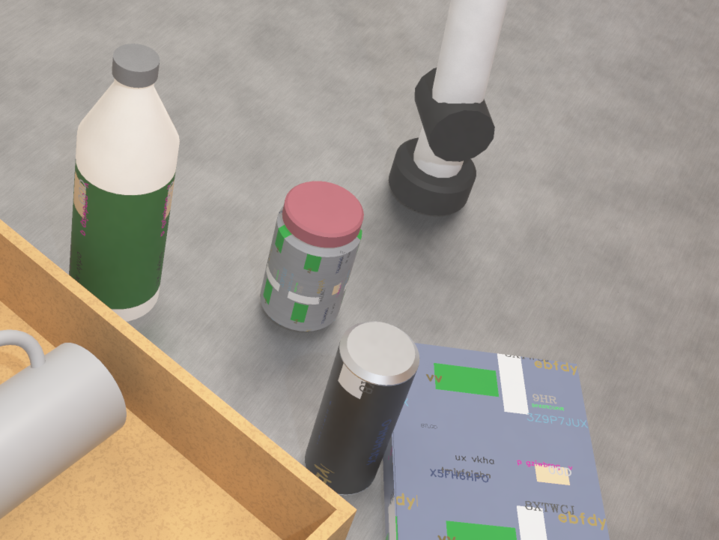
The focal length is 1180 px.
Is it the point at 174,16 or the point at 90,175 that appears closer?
the point at 90,175

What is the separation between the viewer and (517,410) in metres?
0.88

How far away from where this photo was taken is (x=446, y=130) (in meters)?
0.99

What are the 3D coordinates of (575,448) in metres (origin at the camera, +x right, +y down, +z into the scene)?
(0.160, 0.132, 0.869)

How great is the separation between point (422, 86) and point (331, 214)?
0.21 m

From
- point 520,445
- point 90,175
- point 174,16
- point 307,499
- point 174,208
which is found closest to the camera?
point 307,499

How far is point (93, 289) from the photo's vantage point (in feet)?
2.87

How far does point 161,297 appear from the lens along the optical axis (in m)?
0.93

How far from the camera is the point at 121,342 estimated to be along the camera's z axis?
31.54 inches

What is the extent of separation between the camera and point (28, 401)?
29.26 inches

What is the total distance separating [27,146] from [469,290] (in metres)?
0.40

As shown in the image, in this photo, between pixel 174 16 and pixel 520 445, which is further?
pixel 174 16

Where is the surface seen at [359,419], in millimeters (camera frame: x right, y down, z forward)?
(0, 97, 767)

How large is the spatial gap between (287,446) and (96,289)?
0.18 meters

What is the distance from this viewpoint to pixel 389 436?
796 millimetres

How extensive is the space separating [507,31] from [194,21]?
0.35 metres

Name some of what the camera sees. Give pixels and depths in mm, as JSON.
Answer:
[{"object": "can", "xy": [361, 405], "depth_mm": 757}]

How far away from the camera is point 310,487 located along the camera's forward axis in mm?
742
